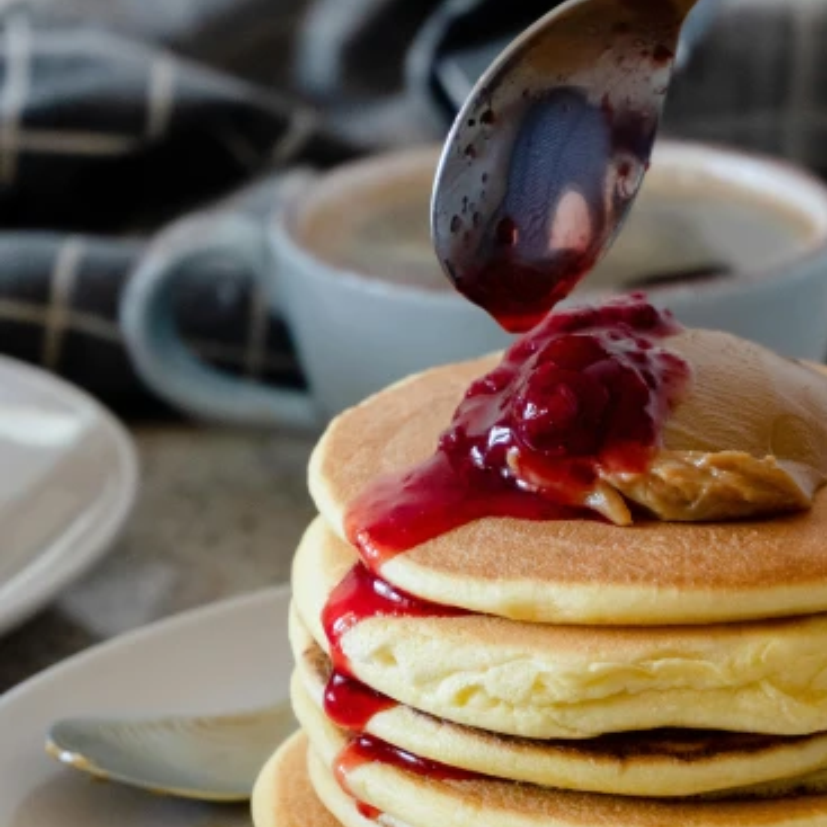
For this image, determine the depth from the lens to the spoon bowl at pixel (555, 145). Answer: The spoon bowl at pixel (555, 145) sits 45.9 cm from the camera.
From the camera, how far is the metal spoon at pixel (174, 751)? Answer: The image puts the metal spoon at pixel (174, 751) at a depth of 49.0 cm.
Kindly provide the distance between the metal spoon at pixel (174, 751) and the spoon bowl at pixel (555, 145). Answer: The straight-line distance between the metal spoon at pixel (174, 751) and the spoon bowl at pixel (555, 145) is 11.7 cm.
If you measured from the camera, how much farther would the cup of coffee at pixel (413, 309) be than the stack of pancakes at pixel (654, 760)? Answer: Depth-wise, the cup of coffee at pixel (413, 309) exceeds the stack of pancakes at pixel (654, 760) by 19.3 cm.
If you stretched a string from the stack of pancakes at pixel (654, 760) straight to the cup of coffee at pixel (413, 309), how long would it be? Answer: The distance from the stack of pancakes at pixel (654, 760) to the cup of coffee at pixel (413, 309) is 20.9 cm.
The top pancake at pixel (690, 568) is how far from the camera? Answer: The distance between the lens and the top pancake at pixel (690, 568) is 40.7 cm.
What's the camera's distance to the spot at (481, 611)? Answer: In camera coordinates, the spot at (481, 611) has a depth of 41.3 cm.
